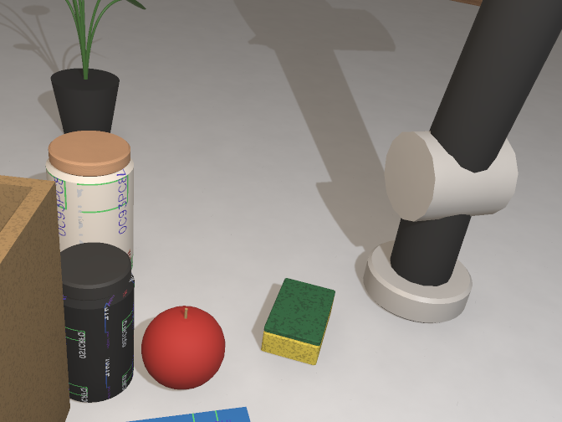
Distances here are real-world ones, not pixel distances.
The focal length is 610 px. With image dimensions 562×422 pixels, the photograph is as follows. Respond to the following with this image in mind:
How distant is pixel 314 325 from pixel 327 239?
0.214m

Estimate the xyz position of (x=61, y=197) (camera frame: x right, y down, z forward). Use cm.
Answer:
(-21.5, -1.3, 59.7)

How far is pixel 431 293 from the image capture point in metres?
0.670

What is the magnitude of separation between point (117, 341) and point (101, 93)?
516mm

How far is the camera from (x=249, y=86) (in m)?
1.275

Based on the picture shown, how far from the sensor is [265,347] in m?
0.604

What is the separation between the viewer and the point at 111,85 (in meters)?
0.927

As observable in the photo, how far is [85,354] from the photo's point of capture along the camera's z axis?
0.492 metres

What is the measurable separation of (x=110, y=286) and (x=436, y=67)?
51.75 inches

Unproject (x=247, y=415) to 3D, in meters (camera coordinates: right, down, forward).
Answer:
(-0.028, 0.175, 0.522)

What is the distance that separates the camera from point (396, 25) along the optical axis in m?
1.951

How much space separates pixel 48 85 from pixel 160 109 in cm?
21.9

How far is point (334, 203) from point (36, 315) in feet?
1.811

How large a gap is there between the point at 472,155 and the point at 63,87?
0.604m

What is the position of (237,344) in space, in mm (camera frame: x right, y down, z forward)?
(-43, 134, 613)

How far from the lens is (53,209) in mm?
413

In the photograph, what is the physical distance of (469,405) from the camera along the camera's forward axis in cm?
58.2

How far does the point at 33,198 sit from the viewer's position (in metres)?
0.387
